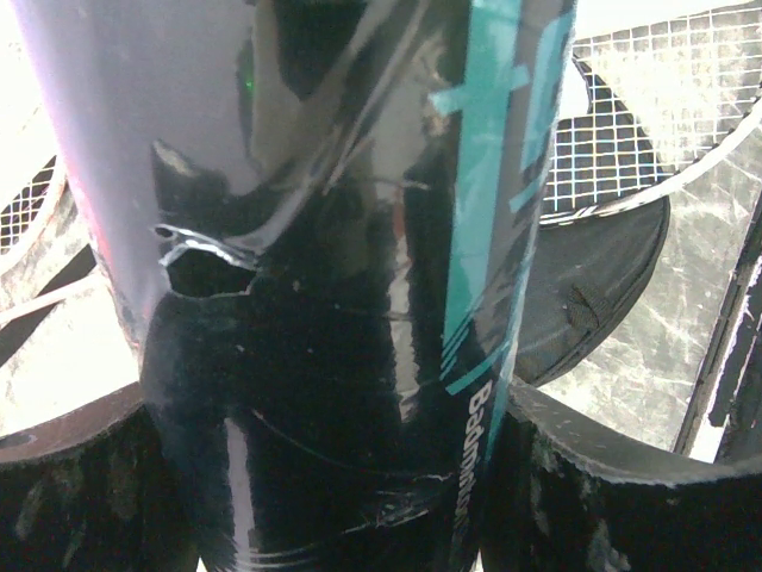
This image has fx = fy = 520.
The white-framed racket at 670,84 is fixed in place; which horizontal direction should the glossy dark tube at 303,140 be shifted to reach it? right
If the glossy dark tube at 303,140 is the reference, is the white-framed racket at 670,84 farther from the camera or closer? farther
